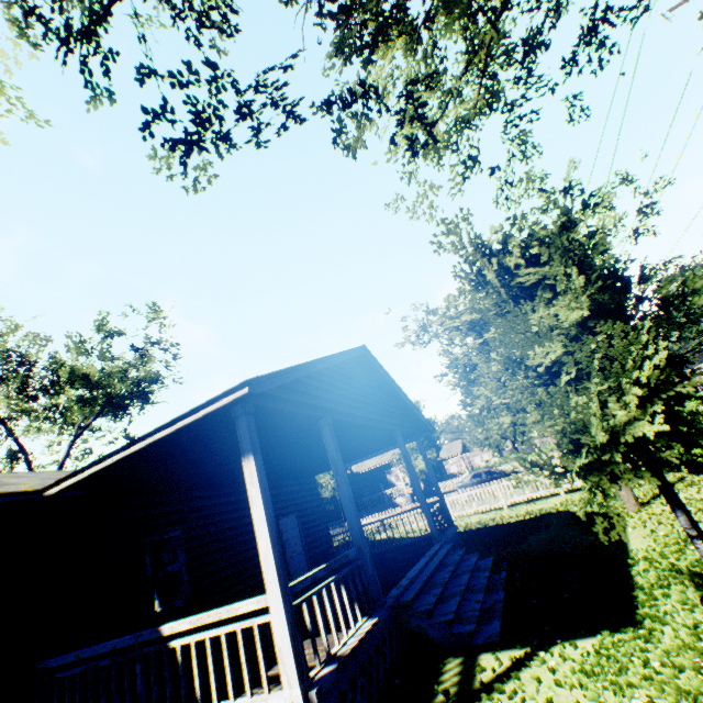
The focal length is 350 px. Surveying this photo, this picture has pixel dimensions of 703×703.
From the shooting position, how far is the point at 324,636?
181 inches

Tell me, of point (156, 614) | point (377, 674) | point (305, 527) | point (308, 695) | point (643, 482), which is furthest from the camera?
point (643, 482)

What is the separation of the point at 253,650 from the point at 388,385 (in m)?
7.46

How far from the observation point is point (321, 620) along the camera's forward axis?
4660 mm

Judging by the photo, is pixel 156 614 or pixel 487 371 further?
pixel 487 371

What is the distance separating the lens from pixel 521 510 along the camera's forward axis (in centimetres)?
1708

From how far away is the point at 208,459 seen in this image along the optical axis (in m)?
7.32

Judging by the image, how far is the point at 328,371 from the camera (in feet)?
28.1

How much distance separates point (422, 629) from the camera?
20.0 feet

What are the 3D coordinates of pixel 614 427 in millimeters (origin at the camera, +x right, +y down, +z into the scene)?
(3415, 991, 4562)

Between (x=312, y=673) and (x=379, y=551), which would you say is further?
(x=379, y=551)

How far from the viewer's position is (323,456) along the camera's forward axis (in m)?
11.5

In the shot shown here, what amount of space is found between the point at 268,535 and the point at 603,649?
4652mm

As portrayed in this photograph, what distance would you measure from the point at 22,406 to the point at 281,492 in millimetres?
21446

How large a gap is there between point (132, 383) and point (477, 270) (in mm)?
26745

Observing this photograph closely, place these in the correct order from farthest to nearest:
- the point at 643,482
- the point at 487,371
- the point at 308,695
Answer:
the point at 487,371 → the point at 643,482 → the point at 308,695

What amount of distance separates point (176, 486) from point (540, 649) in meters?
7.91

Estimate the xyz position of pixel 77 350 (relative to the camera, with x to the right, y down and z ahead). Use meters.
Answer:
(-18.21, -0.04, 23.36)

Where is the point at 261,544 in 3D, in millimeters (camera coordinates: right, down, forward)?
(-1124, 2421, 4414)

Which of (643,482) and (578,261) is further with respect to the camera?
(643,482)

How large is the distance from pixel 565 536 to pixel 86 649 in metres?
11.7

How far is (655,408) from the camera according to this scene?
4172 mm

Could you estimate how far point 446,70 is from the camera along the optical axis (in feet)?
10.0
